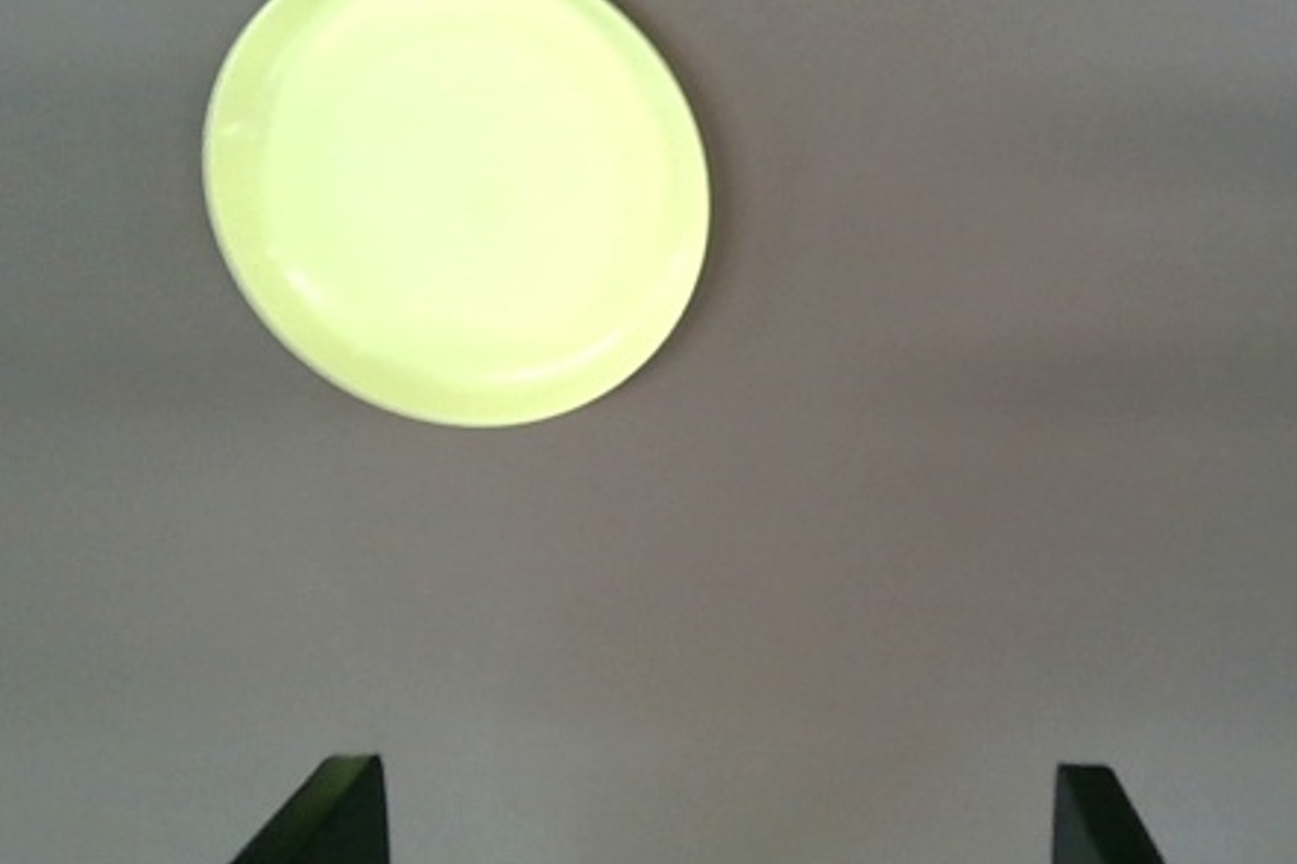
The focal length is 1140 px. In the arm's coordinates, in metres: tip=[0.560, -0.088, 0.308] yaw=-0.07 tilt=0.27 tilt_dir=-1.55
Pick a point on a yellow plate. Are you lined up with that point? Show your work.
Yellow plate: pixel (458, 177)
Spot straight below the gripper: (750, 240)
Gap right in the image: about -0.111 m
Gap up in the image: about 0.027 m
Image right, in the arm's axes = (cos(yaw), sin(yaw)) = (cos(-0.07), sin(-0.07)) = (0.998, -0.070)
Image up, in the arm's axes = (-sin(yaw), cos(yaw)) = (0.070, 0.998)
Move = gap right * image right + gap up * image up = -0.111 * (0.998, -0.070) + 0.027 * (0.070, 0.998) = (-0.109, 0.035) m
Target = tip + move = (0.560, -0.088) + (-0.109, 0.035) = (0.451, -0.053) m
Distance to move = sqrt((-0.109)^2 + 0.035^2) = 0.114 m
Lined up (within 0.02 m)? 0.114 >= 0.02, so no
